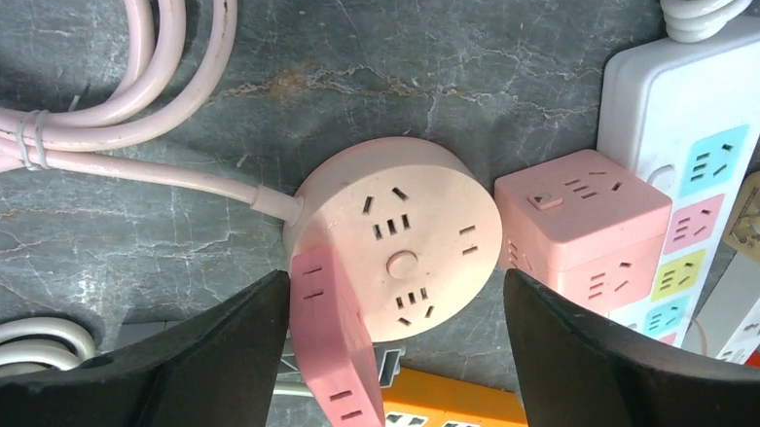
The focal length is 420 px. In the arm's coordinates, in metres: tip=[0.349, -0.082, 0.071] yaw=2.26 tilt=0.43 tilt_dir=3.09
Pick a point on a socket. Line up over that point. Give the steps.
Socket: at (398, 209)
Going straight down, the gripper lands at: (372, 230)
Offset right in the picture ≈ 0.011 m
Offset up in the picture ≈ 0.009 m
Picture right, in the arm's axes = (cos(yaw), sin(yaw)) = (cos(2.26), sin(2.26)) = (-0.636, 0.772)
Picture up, in the arm's axes = (-sin(yaw), cos(yaw)) = (-0.772, -0.636)
Move = offset right × picture right + offset up × picture up = 0.011 × (-0.636, 0.772) + 0.009 × (-0.772, -0.636) = (-0.014, 0.003) m
New position = tip + move = (0.349, -0.082) + (-0.014, 0.003) = (0.335, -0.079) m
Distance to move = √((-0.014)² + 0.003²) = 0.014 m
Already lined up (within 0.02 m)? 0.014 < 0.02, so yes
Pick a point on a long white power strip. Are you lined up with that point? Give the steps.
Long white power strip: at (687, 90)
Going straight down, the gripper lands at: (372, 230)
Offset right in the picture ≈ 0.142 m
Offset up in the picture ≈ 0.048 m
Picture right, in the arm's axes = (cos(yaw), sin(yaw)) = (cos(2.26), sin(2.26)) = (-0.636, 0.772)
Picture up, in the arm's axes = (-sin(yaw), cos(yaw)) = (-0.772, -0.636)
Move = offset right × picture right + offset up × picture up = 0.142 × (-0.636, 0.772) + 0.048 × (-0.772, -0.636) = (-0.127, 0.079) m
New position = tip + move = (0.349, -0.082) + (-0.127, 0.079) = (0.222, -0.003) m
Distance to move = √((-0.127)² + 0.079²) = 0.150 m
Lined up (within 0.02 m)? 0.150 ≥ 0.02, so no
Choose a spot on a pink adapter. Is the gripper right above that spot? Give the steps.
Pink adapter: at (584, 214)
Going straight down, the gripper lands at: (372, 230)
Offset right in the picture ≈ 0.090 m
Offset up in the picture ≈ 0.002 m
Picture right, in the arm's axes = (cos(yaw), sin(yaw)) = (cos(2.26), sin(2.26)) = (-0.636, 0.772)
Picture up, in the arm's axes = (-sin(yaw), cos(yaw)) = (-0.772, -0.636)
Move = offset right × picture right + offset up × picture up = 0.090 × (-0.636, 0.772) + 0.002 × (-0.772, -0.636) = (-0.059, 0.068) m
New position = tip + move = (0.349, -0.082) + (-0.059, 0.068) = (0.290, -0.014) m
Distance to move = √((-0.059)² + 0.068²) = 0.090 m
Lined up (within 0.02 m)? 0.090 ≥ 0.02, so no
